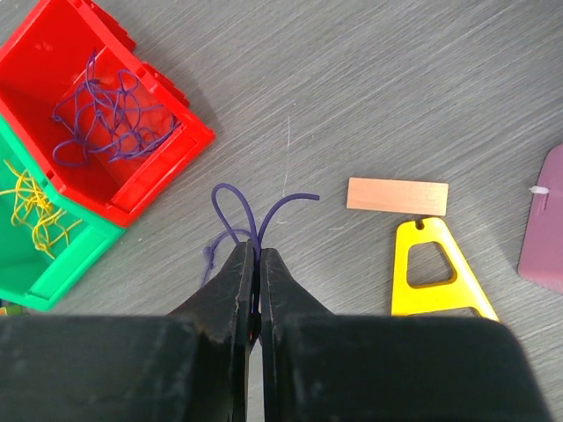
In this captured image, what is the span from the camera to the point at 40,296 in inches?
13.60

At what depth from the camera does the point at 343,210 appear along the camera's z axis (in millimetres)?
326

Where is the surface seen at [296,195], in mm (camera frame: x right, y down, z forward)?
(13, -13, 329)

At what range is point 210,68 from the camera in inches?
14.10

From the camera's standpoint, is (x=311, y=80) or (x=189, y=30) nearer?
(x=311, y=80)

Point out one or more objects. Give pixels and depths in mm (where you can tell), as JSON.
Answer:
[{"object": "red bin", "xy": [180, 141], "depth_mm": 317}, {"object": "purple cable", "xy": [244, 204]}]

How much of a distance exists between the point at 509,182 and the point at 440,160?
0.174 feet

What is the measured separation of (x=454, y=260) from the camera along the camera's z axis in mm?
289

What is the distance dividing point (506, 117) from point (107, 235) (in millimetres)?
346

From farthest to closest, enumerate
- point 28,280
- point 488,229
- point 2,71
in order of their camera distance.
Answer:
point 28,280 > point 2,71 > point 488,229

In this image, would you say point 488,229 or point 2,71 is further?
point 2,71

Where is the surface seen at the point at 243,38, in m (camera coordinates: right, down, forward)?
(-0.036, -0.161, 0.352)

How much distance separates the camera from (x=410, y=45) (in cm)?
31.9

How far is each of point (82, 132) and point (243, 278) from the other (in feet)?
1.137

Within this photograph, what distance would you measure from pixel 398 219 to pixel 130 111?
0.273 m

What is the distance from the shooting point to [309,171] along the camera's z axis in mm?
334

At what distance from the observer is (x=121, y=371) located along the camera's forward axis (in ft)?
0.101

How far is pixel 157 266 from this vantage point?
1.190 ft
